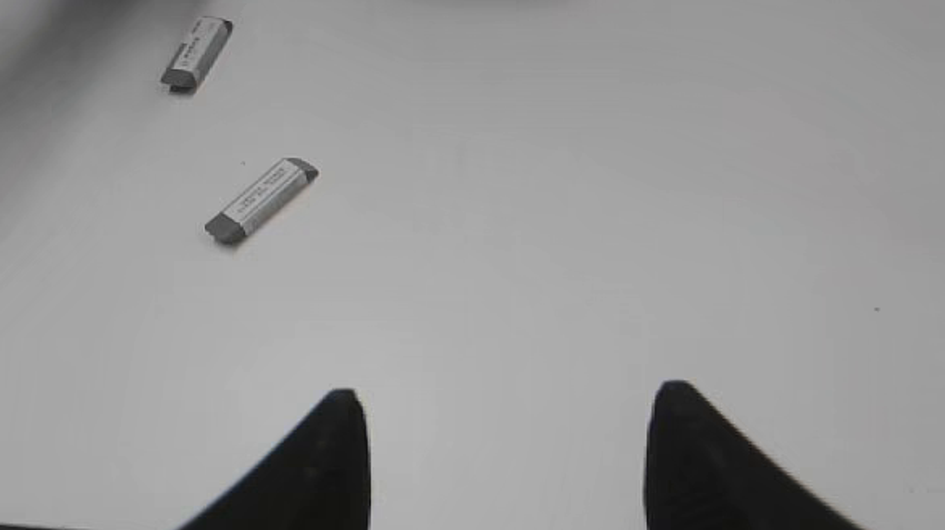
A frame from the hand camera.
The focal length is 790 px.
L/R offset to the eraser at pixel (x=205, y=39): 6.8 in left
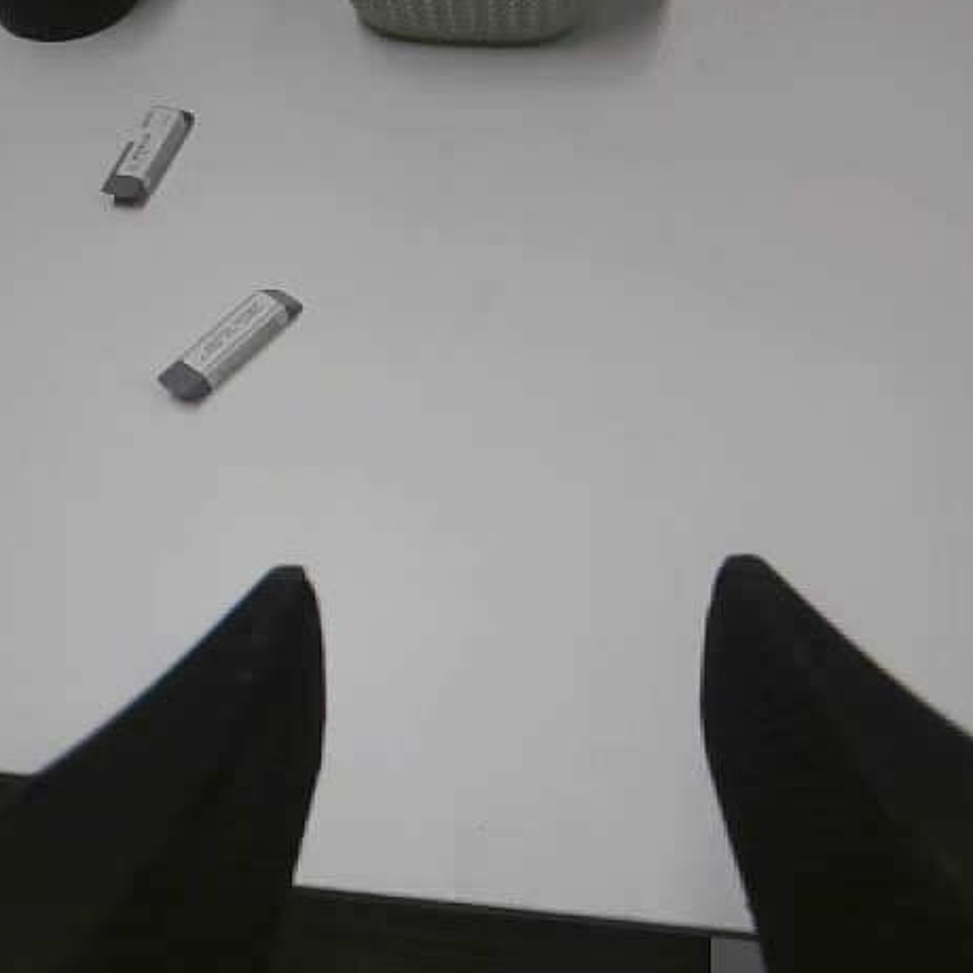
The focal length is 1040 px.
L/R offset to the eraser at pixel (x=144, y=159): 6.3 in left
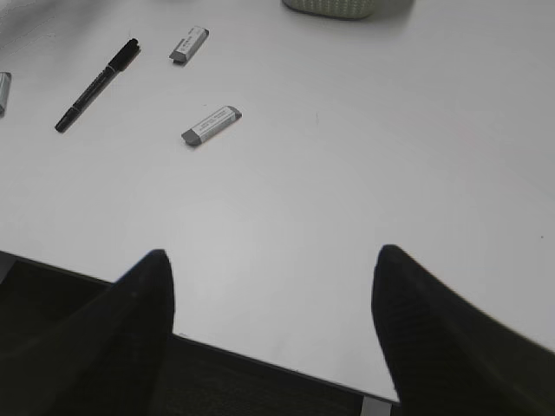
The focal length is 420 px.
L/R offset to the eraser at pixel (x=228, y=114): 1.6 in left
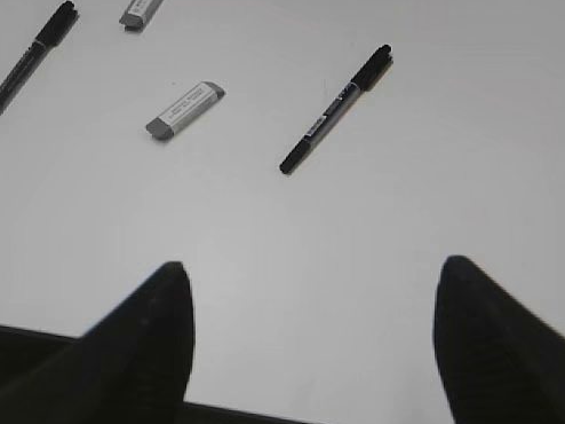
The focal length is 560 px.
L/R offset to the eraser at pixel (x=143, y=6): 5.3 in left
